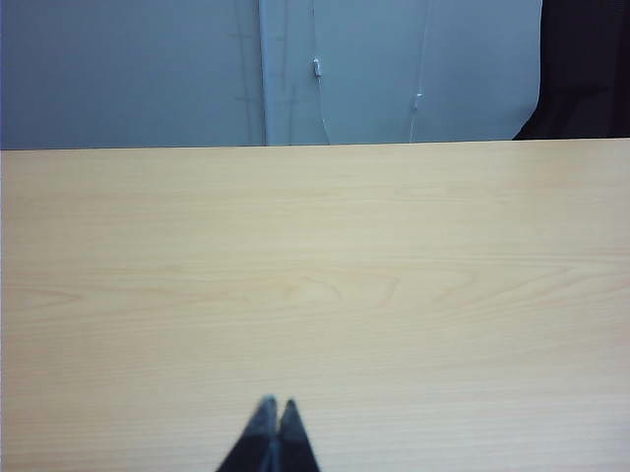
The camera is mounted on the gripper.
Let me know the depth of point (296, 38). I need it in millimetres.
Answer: 1865 mm
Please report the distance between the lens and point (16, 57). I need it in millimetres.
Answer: 1678 mm
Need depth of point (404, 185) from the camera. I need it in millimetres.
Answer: 585 mm
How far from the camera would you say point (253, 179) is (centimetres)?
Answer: 60.1 cm
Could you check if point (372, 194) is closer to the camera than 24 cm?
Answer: no
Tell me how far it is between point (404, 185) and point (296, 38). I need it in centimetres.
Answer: 150.3 cm
